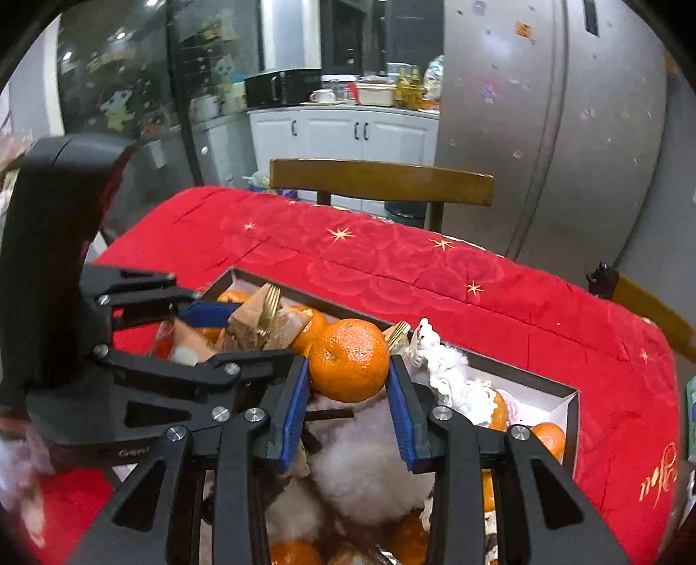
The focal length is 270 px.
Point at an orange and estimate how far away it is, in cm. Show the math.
Location: (349, 356)
Edge pixels: (348, 318), (348, 403)
Size in the image = 403 - 318 = 85 px
Real size ≈ 3.6 cm
Distance from the camera = focal length * real size / size in the image = 270 * 3.6 / 85 = 11.4 cm
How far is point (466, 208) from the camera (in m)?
0.973
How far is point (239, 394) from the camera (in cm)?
11.0
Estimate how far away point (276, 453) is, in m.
0.066
